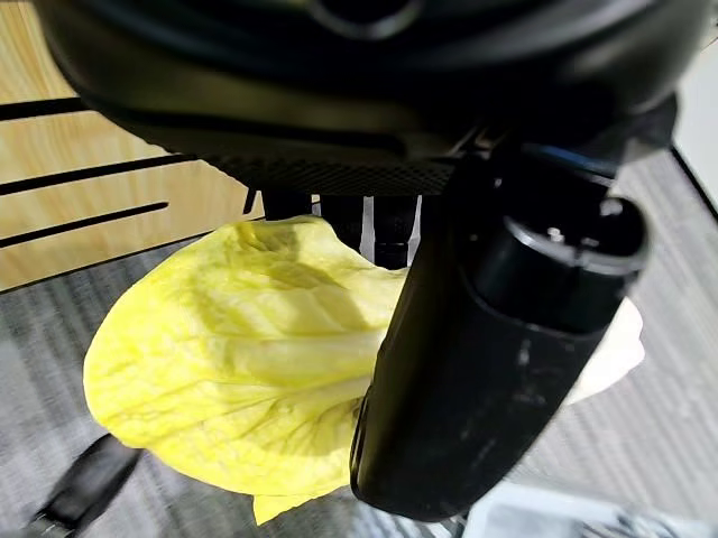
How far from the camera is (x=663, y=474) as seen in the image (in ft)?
3.466

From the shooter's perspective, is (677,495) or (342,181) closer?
(342,181)

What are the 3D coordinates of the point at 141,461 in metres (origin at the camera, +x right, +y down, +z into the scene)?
(-0.358, 0.275, 0.527)

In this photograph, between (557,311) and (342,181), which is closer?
(557,311)

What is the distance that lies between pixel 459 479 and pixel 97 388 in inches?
4.55

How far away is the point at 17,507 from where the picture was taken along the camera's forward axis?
17.64 inches

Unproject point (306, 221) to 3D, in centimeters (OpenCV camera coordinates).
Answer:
(-2.4, -2.1, 12.0)

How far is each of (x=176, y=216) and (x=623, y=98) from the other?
570 millimetres

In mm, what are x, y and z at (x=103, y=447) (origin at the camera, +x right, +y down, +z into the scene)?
(-394, 241, 497)

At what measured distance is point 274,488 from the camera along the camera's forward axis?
115 mm

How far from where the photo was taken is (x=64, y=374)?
52.2 cm

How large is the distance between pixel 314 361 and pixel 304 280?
2.6 cm

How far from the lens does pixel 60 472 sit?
1.583ft

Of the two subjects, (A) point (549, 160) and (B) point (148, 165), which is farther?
(B) point (148, 165)

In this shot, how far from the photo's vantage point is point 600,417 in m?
1.022

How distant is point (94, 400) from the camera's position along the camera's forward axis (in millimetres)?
112

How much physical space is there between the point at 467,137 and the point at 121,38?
0.046 m

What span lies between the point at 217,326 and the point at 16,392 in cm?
62.4

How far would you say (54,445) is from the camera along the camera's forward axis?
48.9cm

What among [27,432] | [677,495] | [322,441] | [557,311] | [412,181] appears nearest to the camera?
[557,311]

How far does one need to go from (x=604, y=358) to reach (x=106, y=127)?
0.412 meters

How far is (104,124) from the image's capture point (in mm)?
308

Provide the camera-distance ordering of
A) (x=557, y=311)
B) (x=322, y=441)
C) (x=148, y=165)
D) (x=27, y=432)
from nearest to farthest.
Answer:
1. (x=557, y=311)
2. (x=322, y=441)
3. (x=148, y=165)
4. (x=27, y=432)
